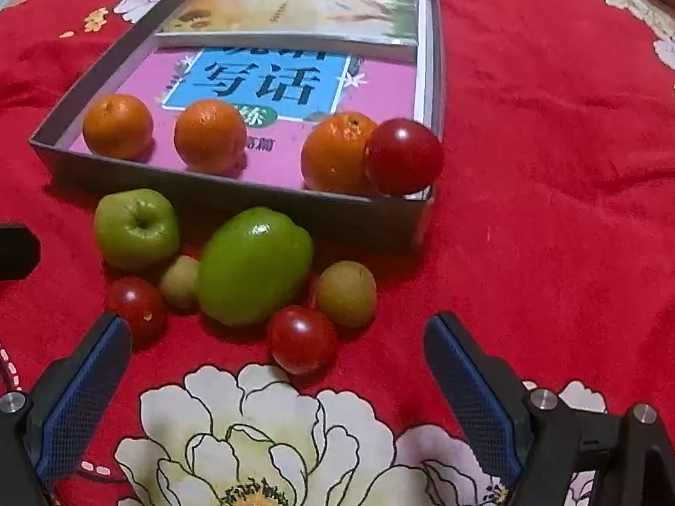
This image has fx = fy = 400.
The image puts the green oval fruit seen at [253, 264] at a depth of 0.154 m.
The distance between the lens and the glossy red tomato seen at [403, 156] is 0.141 m.
In the depth comparison of the green apple seen at [135, 228] and the blue panel seen at [285, 88], the closer one is the green apple.
